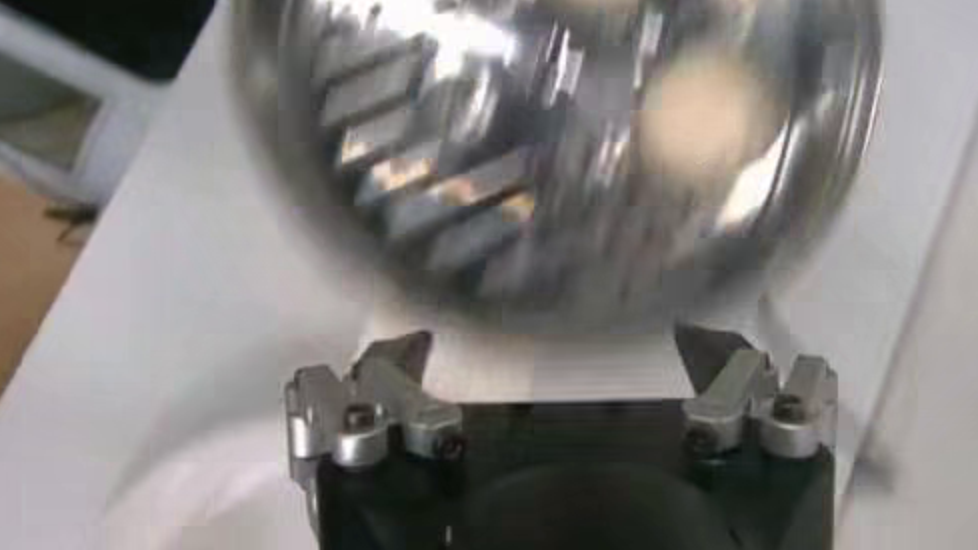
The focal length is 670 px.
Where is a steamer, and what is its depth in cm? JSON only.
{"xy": [415, 123], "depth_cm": 34.8}
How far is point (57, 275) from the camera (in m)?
1.192
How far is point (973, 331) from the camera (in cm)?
53.4
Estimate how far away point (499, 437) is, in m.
0.150
